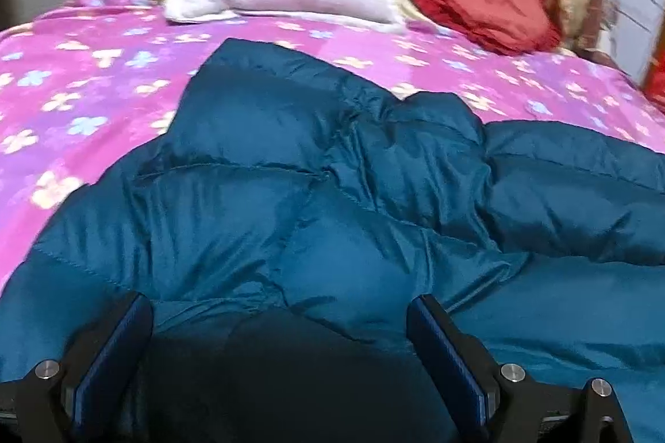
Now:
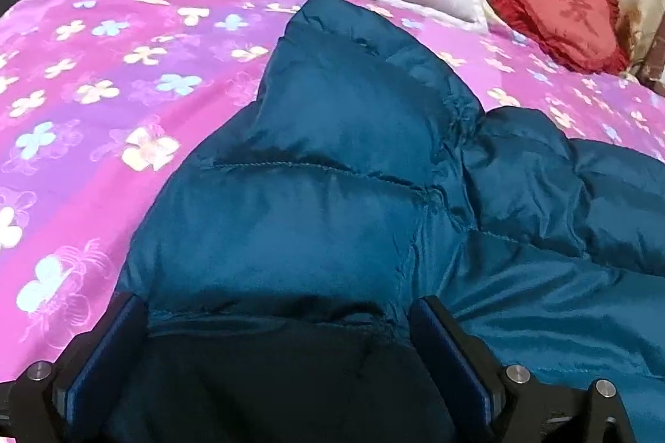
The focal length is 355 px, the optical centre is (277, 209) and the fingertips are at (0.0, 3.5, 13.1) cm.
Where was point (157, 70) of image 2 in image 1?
[70, 115]
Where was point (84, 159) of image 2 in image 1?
[6, 204]
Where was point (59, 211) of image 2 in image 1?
out of view
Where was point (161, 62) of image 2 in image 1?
[74, 107]
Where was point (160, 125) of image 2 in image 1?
[65, 167]
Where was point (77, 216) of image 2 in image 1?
out of view
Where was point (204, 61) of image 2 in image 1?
[110, 101]
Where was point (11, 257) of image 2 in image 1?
out of view
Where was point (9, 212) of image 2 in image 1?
out of view
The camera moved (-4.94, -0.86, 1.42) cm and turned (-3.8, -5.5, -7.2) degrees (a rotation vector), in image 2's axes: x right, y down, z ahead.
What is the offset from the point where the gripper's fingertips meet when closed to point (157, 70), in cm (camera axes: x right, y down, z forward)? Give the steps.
In image 1: (70, 115)
Lens distortion: too large to triangulate
Estimated depth ≈ 28.2 cm
Right of the camera ≈ -10.5 cm
Down from the camera ≈ -12.1 cm
Offset = (right, down, depth) − fingertips = (-10.5, -12.1, 28.2) − (0.0, 3.5, 13.1) = (-10.5, -15.6, 15.1) cm
Would the fingertips close on that exact spot? no
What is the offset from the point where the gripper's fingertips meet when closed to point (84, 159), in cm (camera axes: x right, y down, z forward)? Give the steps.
In image 1: (6, 204)
Lens distortion: too large to triangulate
Estimated depth ≈ 20.4 cm
Right of the camera ≈ -12.5 cm
Down from the camera ≈ -3.2 cm
Offset = (right, down, depth) − fingertips = (-12.5, -3.2, 20.4) − (0.0, 3.5, 13.1) = (-12.5, -6.7, 7.3) cm
Would the fingertips close on that exact spot? no
